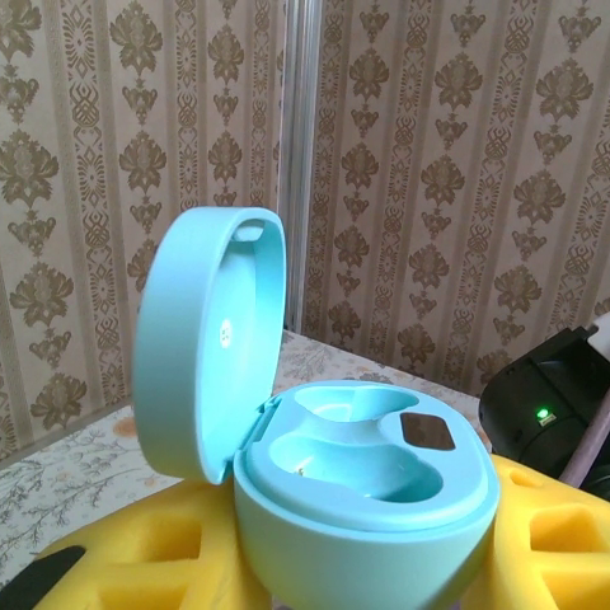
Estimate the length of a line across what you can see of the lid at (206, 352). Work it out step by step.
True span ≈ 3.6 cm
Opposite edges: (191, 477), (224, 209)
Apparent span = √((224 − 191)² + (477 − 209)²) = 270 px
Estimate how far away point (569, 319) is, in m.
0.696
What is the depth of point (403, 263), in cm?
80.5
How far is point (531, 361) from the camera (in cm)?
24.2
